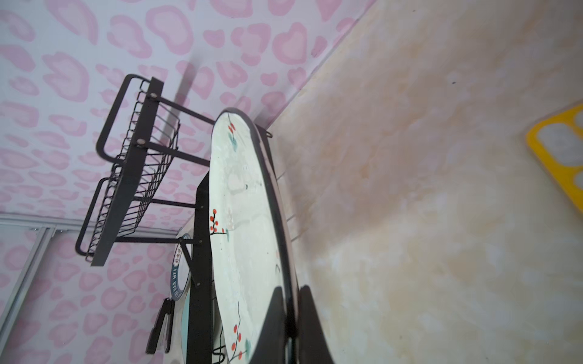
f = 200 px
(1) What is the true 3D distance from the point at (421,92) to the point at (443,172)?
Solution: 101 millimeters
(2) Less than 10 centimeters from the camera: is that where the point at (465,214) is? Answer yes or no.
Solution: No
